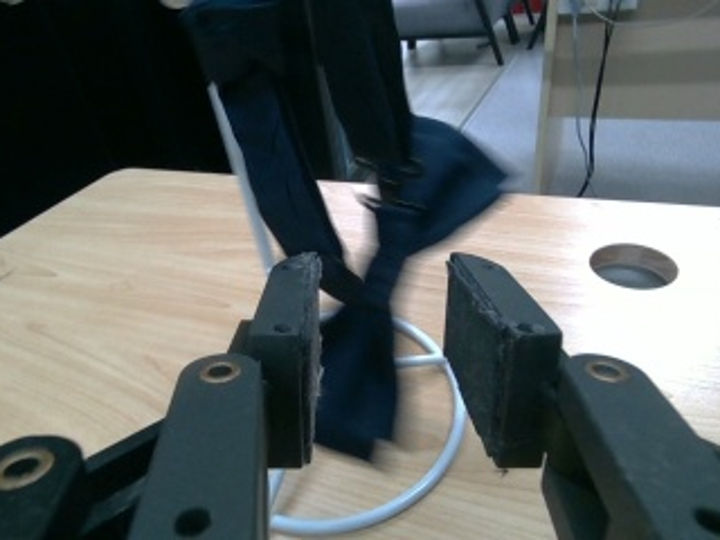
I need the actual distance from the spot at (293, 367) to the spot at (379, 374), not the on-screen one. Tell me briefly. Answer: Approximately 3.3 in.
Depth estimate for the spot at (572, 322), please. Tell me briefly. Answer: The depth is 11.1 in.
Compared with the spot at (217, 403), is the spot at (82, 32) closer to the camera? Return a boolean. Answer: false
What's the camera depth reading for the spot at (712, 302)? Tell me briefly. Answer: The camera is 11.1 in from the spot at (712, 302).
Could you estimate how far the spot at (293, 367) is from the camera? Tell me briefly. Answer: 2.9 in, roughly.
